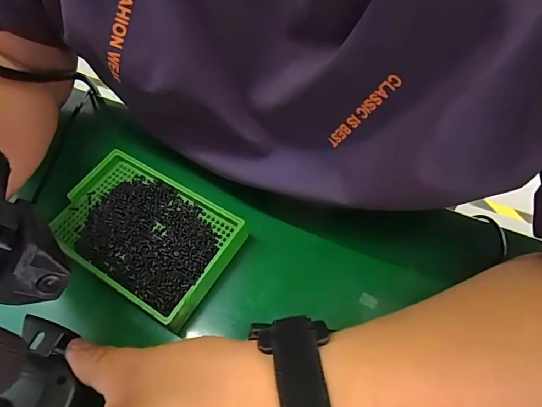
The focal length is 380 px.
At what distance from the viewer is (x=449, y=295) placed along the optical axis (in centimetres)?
22.9

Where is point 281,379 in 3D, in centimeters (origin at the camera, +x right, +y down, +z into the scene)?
(0.5, 7.8, 16.8)

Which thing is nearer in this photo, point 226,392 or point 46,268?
point 226,392

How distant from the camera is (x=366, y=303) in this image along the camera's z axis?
27.4 cm

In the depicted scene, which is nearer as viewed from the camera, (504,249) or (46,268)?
(46,268)

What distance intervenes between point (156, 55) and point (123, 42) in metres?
0.02

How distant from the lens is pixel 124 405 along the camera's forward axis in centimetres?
16.7

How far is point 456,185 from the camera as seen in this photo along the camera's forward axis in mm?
211

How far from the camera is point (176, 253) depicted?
0.27 m

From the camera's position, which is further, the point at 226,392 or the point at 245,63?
the point at 245,63

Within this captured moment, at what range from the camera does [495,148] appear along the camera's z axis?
18.2 centimetres

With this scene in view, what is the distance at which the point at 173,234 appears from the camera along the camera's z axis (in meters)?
0.29

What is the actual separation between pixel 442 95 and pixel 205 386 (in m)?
0.17

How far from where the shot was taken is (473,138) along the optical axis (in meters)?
0.18

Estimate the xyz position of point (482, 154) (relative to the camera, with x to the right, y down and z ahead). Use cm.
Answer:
(10.5, -2.4, 18.7)

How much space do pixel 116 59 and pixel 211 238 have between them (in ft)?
0.45

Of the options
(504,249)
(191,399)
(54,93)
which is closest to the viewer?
(191,399)

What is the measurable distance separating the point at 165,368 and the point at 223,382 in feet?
0.10

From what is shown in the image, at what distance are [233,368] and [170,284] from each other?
0.11 meters

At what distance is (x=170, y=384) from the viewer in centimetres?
16.6

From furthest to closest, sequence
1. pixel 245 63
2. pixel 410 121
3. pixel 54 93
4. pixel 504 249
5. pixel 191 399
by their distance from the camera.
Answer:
1. pixel 54 93
2. pixel 504 249
3. pixel 245 63
4. pixel 410 121
5. pixel 191 399

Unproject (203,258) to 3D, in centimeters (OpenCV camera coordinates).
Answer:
(-4.8, 3.9, 26.9)

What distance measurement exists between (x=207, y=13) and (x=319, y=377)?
7.69 inches
